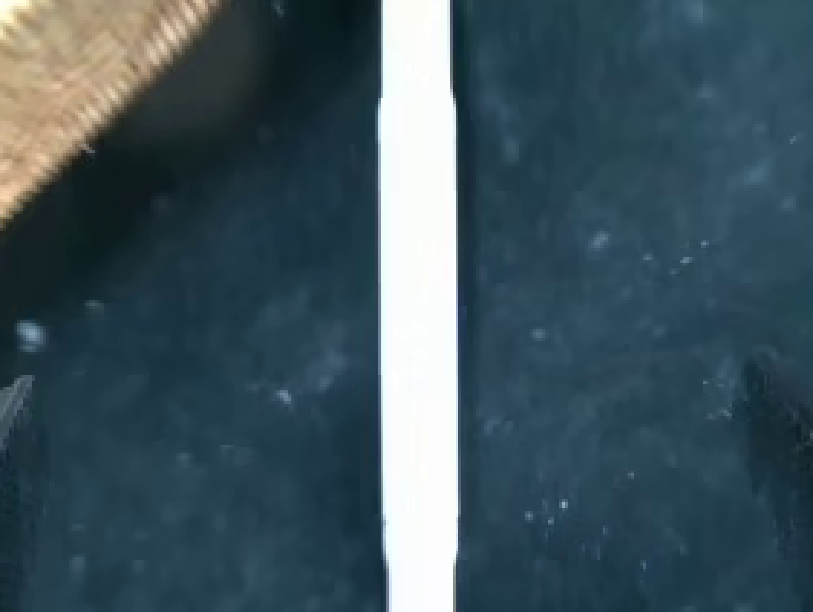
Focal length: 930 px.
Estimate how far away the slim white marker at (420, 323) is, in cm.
19.8
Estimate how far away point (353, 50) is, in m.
0.200
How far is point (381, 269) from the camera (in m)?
0.196
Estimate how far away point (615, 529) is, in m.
0.209
